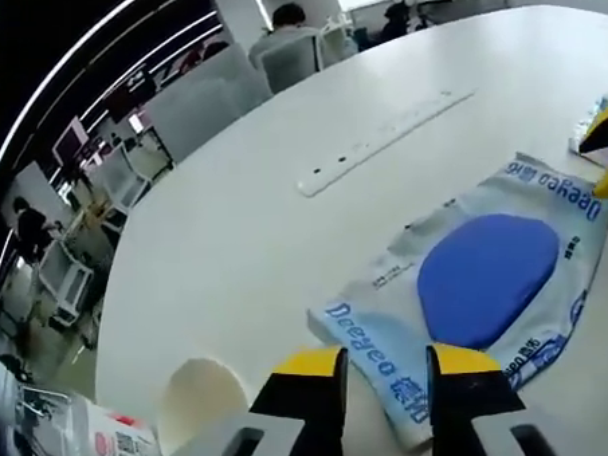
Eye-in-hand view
How long would a straight line from the white counter @ [326, 77] to the surface at [420, 401] be? Reply in plain English. Taking depth into account, the white counter @ [326, 77] and the surface at [420, 401] are 79.3 cm apart.
How far away from the viewer does the blue-and-white packet @ [384, 365] sit? Reply in plain English. The blue-and-white packet @ [384, 365] is at a depth of 13.9 cm.
How far off is the bench @ [257, 234] from whoever took this picture? Reply in plain English. The bench @ [257, 234] appears at a camera distance of 31.9 cm.
Tell me whether the surface at [416, 171] is closer to the camera than the white counter @ [326, 77]. Yes
How far off is the blue-and-white packet @ [384, 365] from the surface at [164, 309]? Reply in plain English. As the crow flies, the surface at [164, 309] to the blue-and-white packet @ [384, 365] is 28.8 cm.
